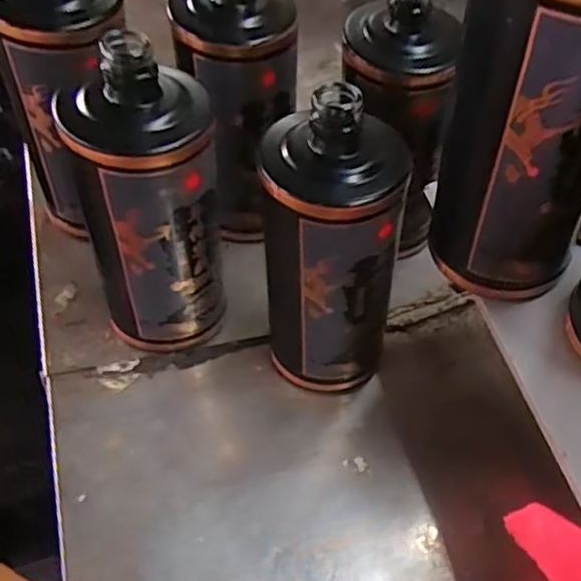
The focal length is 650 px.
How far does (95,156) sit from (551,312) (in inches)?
9.77

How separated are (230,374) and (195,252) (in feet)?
0.314

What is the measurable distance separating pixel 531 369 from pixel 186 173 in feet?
0.683

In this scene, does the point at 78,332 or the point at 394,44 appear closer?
the point at 394,44

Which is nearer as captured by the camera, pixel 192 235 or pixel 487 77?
pixel 487 77

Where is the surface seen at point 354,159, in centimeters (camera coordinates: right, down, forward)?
(3.4, -6.5, 33.6)

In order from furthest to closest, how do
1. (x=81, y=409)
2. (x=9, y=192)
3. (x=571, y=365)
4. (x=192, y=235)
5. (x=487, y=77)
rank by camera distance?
1. (x=9, y=192)
2. (x=81, y=409)
3. (x=192, y=235)
4. (x=571, y=365)
5. (x=487, y=77)

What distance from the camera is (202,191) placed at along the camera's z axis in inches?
15.01

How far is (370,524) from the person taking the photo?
0.380 meters

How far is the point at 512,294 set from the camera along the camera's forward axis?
339mm

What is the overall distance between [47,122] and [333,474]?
0.293 meters

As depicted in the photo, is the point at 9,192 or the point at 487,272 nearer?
the point at 487,272

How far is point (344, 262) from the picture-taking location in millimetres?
356

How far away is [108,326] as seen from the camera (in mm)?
477

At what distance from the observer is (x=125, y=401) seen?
0.439 m

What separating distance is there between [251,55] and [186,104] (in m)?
0.066

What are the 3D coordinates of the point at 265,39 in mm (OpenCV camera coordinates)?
(-12, -149, 419)

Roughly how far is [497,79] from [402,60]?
0.143 metres

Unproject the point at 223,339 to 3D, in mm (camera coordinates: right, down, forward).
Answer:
(-46, 37, 471)

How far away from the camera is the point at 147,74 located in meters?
0.352

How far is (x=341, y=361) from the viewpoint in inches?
16.52

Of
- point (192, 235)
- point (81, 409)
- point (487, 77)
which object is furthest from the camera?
point (81, 409)

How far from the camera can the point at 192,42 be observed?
0.422 metres
